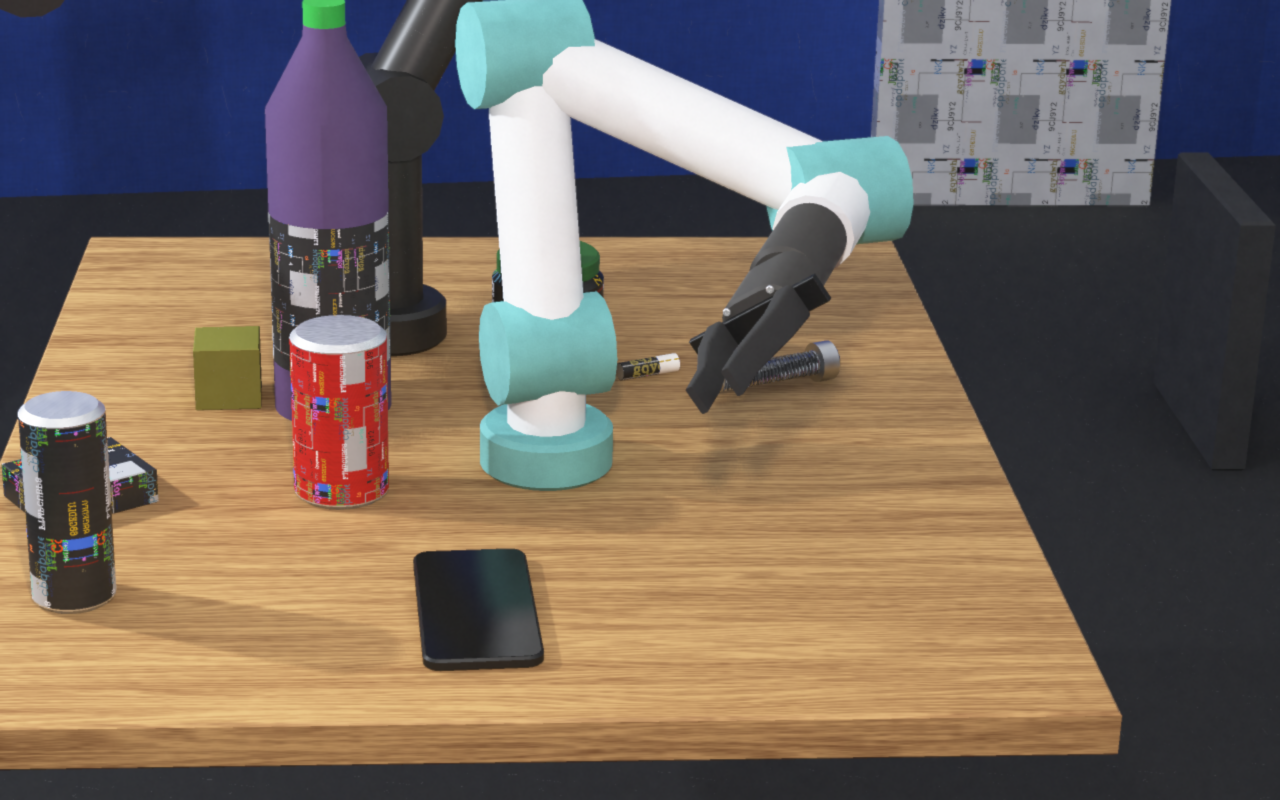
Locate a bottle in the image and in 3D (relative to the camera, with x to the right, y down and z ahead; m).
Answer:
(326, 190), at (-0.225, -0.150, 1.831)

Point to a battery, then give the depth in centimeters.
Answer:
(647, 366), 200.0 centimeters

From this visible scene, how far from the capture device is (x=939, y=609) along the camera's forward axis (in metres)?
1.650

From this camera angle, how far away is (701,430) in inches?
75.27

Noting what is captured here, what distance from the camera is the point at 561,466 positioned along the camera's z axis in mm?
1795

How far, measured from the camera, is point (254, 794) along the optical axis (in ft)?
8.666

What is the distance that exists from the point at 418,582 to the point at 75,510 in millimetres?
223

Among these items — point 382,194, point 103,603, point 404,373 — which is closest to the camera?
point 103,603

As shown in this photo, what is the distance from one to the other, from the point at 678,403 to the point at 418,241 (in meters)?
0.253

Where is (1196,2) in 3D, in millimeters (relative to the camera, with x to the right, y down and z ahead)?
(1022, -730, 4694)

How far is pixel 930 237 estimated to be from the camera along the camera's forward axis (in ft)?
14.262

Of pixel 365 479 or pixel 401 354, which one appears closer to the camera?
pixel 365 479

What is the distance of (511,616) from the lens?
1.609m

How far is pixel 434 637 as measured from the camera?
1.580 meters

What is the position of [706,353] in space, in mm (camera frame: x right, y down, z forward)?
(41, -28, 1560)

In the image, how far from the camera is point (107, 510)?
5.269ft

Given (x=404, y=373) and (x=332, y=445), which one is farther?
(x=404, y=373)

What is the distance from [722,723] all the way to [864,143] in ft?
1.483

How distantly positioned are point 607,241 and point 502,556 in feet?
2.198
